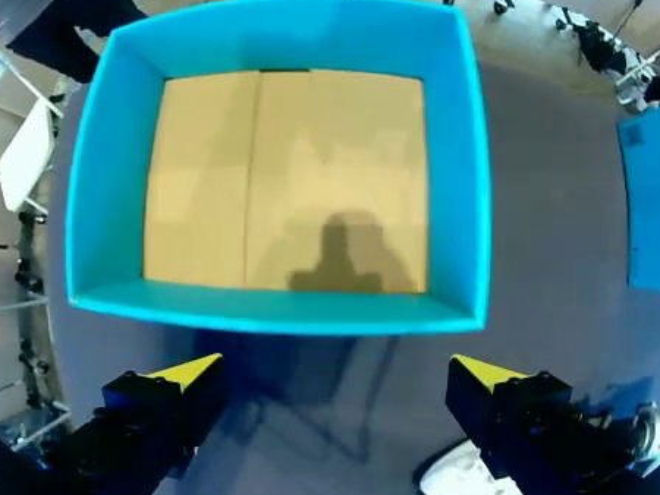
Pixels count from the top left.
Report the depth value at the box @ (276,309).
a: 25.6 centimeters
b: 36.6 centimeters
a
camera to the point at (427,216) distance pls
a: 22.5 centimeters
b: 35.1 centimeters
b
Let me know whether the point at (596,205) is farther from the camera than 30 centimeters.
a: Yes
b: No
a
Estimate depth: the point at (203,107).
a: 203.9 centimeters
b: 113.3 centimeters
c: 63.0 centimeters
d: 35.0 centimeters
d
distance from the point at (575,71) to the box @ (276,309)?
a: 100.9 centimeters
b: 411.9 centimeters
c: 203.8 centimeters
c
